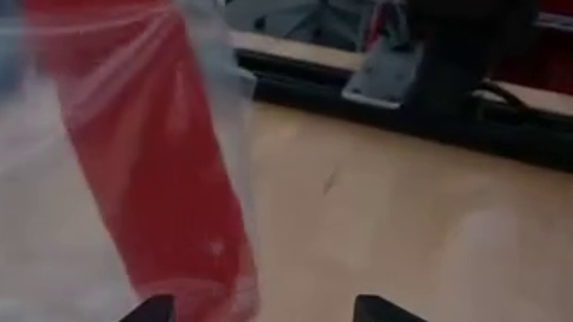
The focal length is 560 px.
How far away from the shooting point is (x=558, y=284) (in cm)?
34.8

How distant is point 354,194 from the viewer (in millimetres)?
409

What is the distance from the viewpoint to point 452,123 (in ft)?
1.62

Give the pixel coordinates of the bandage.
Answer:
[163,170]

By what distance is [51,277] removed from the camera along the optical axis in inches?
11.49

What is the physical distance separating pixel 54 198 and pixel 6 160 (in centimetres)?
6.5

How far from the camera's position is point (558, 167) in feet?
1.57

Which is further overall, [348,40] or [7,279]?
[348,40]

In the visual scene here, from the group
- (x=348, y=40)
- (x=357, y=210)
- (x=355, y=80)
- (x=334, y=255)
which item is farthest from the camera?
(x=348, y=40)

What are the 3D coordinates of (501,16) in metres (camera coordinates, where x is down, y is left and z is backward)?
(-0.104, -0.155, -0.447)

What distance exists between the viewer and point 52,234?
324 mm

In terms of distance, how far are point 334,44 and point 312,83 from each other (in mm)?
2566

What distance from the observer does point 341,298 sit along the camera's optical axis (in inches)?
12.27

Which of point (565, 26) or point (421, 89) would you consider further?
point (565, 26)

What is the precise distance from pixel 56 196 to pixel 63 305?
0.10 metres

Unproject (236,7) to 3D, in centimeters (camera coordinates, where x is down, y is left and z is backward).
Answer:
(-93.0, 31.9, -354.3)

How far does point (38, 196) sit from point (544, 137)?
39.1cm

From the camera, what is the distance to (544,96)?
0.62 metres
